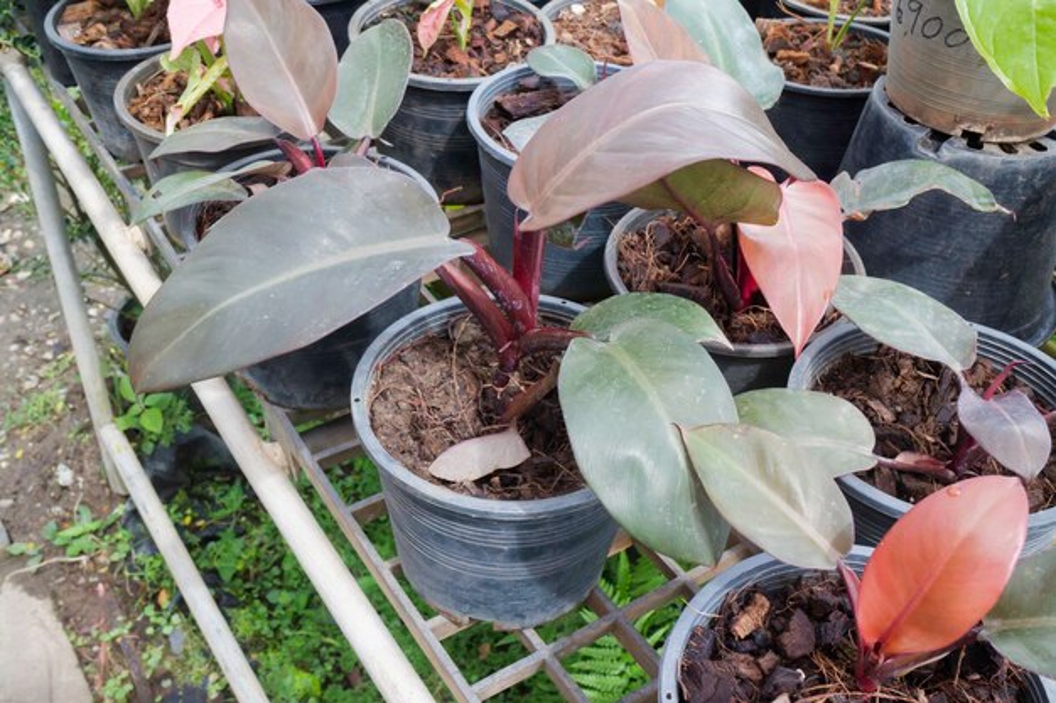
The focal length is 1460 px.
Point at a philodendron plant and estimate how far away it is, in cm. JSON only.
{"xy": [601, 349], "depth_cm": 97.9}
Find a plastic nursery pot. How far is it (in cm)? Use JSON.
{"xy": [481, 530], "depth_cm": 105.2}
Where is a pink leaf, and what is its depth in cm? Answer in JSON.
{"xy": [797, 255], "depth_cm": 103.2}
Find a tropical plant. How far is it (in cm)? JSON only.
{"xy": [957, 353], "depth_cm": 108.4}
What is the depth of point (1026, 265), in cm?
132.1
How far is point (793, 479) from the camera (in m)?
0.94
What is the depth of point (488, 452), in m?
1.07
